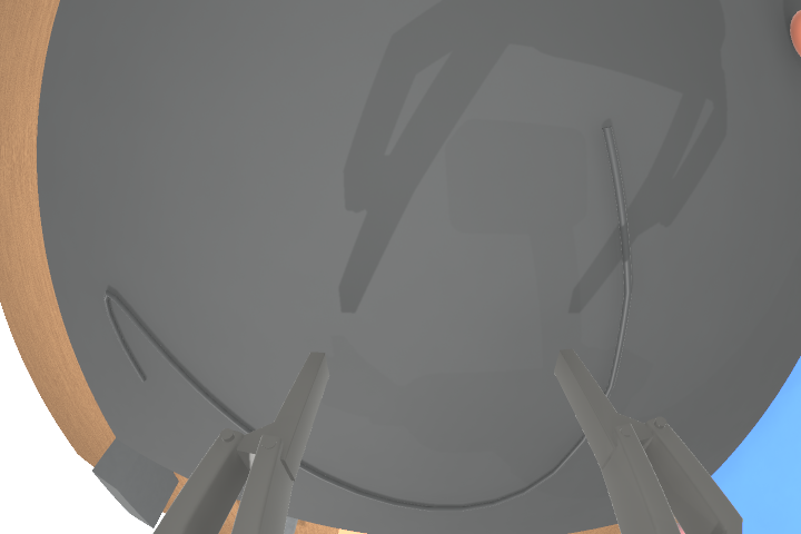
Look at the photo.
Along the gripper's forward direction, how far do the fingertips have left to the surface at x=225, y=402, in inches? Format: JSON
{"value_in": 0.8}

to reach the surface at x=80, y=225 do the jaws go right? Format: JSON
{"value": false}

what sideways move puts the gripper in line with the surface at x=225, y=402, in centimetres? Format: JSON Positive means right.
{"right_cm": -13.6}

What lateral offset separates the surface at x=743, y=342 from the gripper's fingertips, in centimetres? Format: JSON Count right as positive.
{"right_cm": 23.6}

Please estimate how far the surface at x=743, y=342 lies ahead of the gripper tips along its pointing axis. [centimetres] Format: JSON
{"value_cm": 1.8}

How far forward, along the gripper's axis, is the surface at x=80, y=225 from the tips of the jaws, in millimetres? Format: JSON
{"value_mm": 23}

